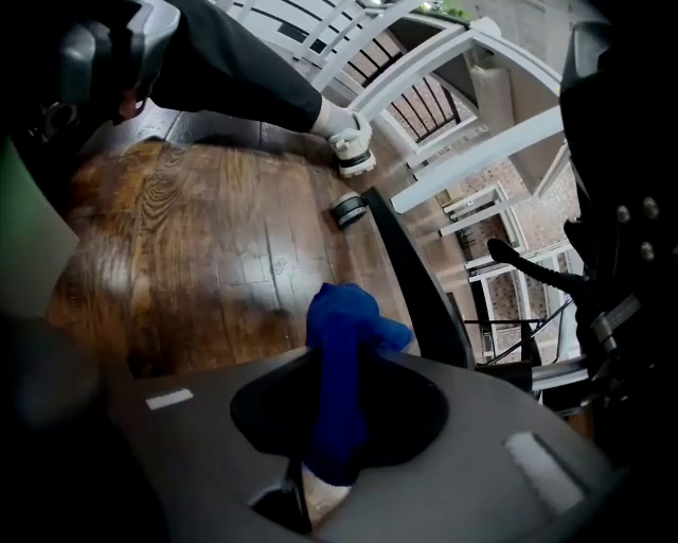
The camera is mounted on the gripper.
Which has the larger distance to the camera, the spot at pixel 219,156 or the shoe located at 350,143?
shoe located at 350,143
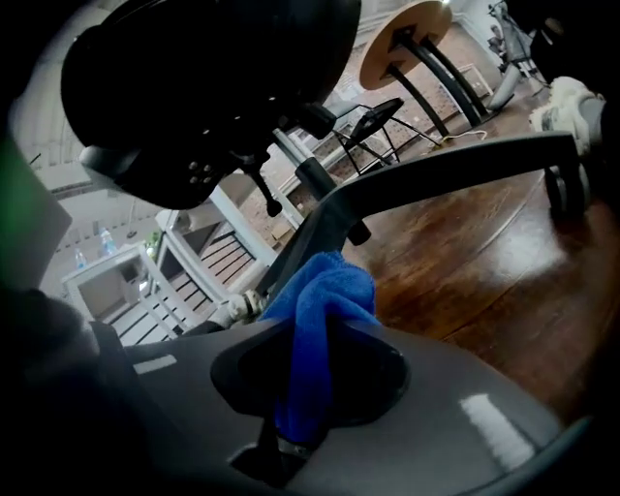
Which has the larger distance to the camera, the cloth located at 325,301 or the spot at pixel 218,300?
spot at pixel 218,300
